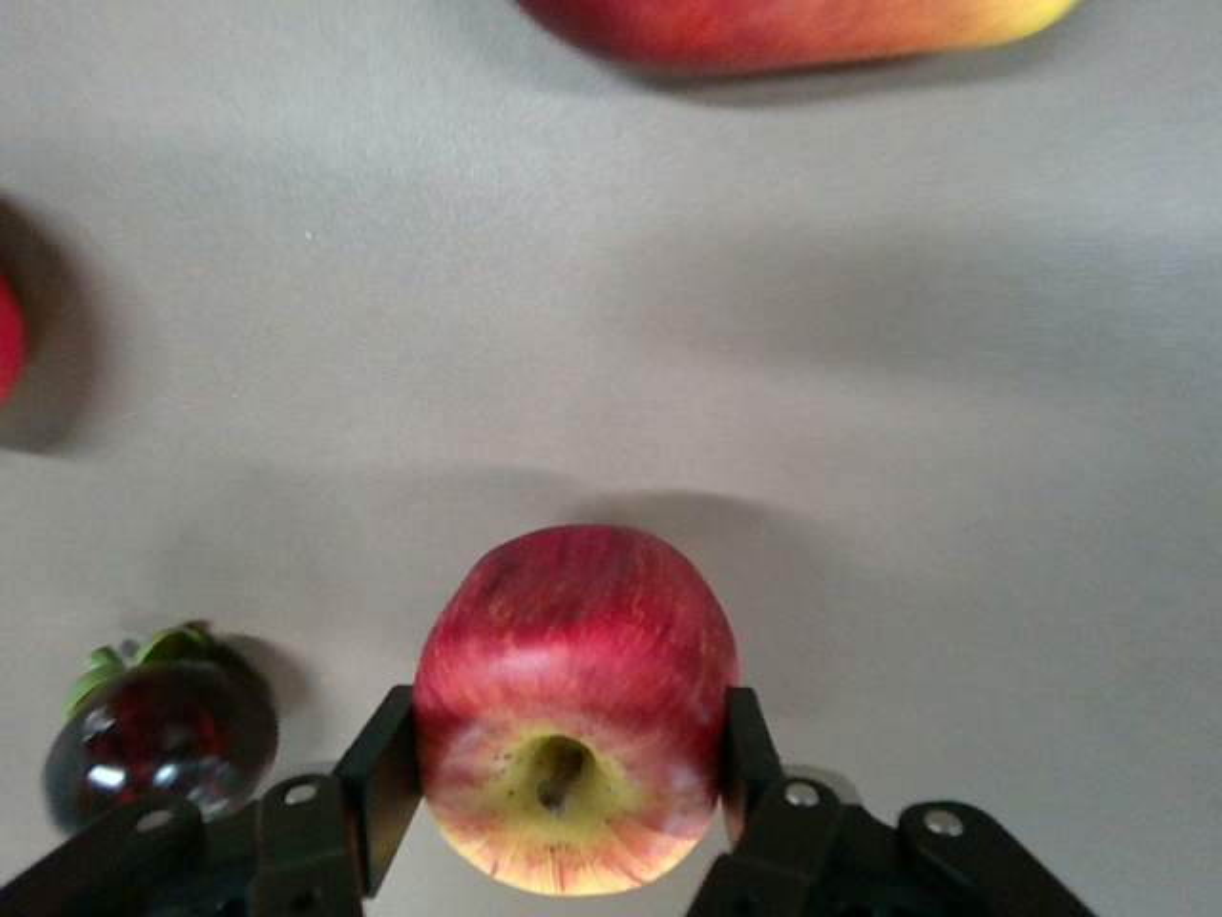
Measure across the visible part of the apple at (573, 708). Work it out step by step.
Physical size ≈ 5.8 cm
Edge pixels: (415, 682), (720, 733)
Apparent size = sqrt((720 - 415)^2 + (733 - 682)^2) = 309 px
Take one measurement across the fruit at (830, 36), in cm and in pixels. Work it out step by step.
Physical size ≈ 8.7 cm
Edge pixels: (558, 36), (1026, 36)
Apparent size = 1026 - 558 = 468 px
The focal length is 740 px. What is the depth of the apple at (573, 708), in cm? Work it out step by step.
Depth = focal length * physical size / apparent size = 740 * 5.8 / 309 = 13.9 cm
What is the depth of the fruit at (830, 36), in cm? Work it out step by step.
Depth = focal length * physical size / apparent size = 740 * 8.7 / 468 = 13.8 cm
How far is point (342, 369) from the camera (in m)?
0.21
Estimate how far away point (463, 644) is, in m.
0.14
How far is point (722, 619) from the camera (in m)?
0.16
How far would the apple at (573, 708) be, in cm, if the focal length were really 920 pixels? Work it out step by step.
Depth = focal length * physical size / apparent size = 920 * 5.8 / 309 = 17.3 cm
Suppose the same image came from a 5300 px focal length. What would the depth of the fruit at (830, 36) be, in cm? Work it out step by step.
Depth = focal length * physical size / apparent size = 5300 * 8.7 / 468 = 98.5 cm
